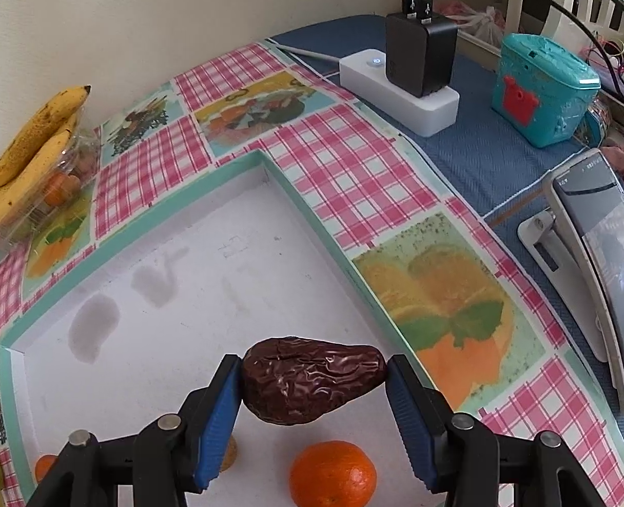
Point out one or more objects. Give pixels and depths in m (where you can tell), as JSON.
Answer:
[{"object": "propped phone", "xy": [616, 277]}, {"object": "teal box", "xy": [545, 83], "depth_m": 0.173}, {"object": "white power strip", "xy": [395, 92], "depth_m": 0.232}]

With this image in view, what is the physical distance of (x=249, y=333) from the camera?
0.571 feet

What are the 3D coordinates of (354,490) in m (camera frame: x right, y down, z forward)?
(0.018, 0.097, 0.102)

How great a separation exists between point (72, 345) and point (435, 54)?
35.4cm

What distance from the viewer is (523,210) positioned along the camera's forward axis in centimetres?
19.2

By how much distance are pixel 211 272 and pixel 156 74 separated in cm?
35.1

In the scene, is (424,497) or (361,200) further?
(361,200)

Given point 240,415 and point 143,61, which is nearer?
point 240,415

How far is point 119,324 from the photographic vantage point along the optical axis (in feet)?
0.624

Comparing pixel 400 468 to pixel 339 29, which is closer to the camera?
pixel 400 468

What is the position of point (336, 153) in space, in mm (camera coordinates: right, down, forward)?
(18, -75, 229)

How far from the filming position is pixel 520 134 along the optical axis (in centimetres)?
22.9

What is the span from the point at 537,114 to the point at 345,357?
25.7cm

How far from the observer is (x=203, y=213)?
0.715 ft

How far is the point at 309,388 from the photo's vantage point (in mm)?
101

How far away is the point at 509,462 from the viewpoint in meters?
0.057

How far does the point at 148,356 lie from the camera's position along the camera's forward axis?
0.577 feet
